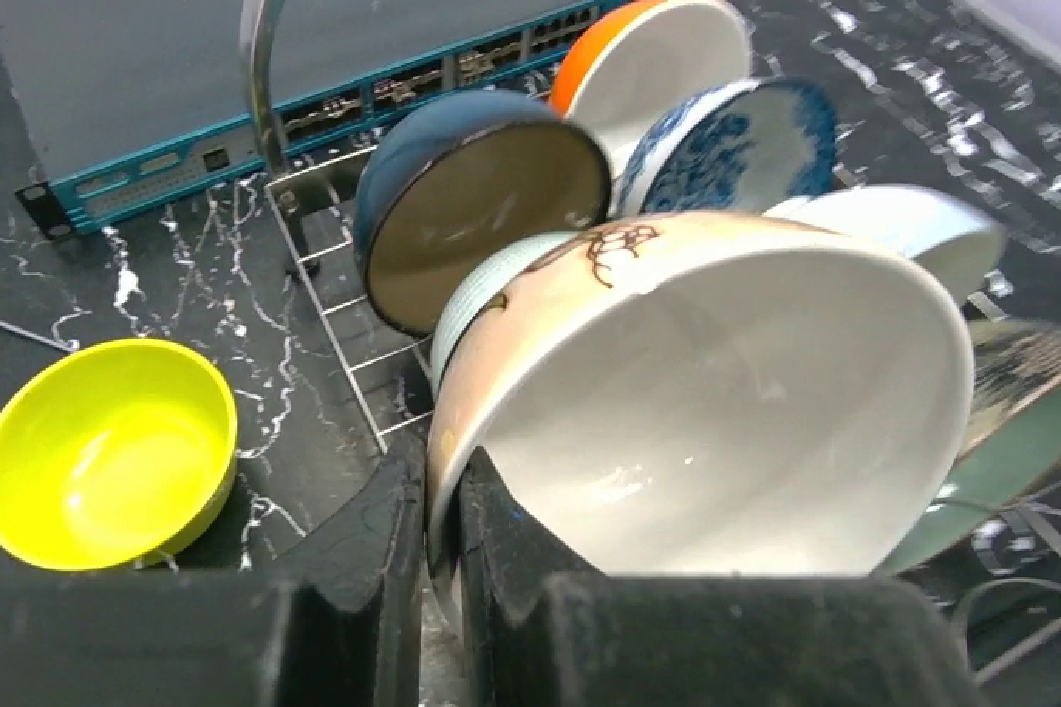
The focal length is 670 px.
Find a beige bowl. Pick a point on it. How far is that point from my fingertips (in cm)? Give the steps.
Where the fingertips would meet: at (441, 457), depth ≈ 14.9 cm
Beige bowl: at (707, 385), depth ≈ 17.0 cm
Forward = object depth − fingertip depth = 17.0 − 14.9 = 2.1 cm
Right of the fingertips ≈ 6.8 cm
Down from the fingertips ≈ -1.6 cm
Distance = √(forward² + right² + down²) = √(2.1² + 6.8² + (-1.6)²) = 7.3 cm
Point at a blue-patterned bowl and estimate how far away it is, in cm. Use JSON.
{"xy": [735, 153], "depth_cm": 33.0}
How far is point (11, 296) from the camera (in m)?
0.407
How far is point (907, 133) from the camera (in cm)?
48.5
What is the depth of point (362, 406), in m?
0.358
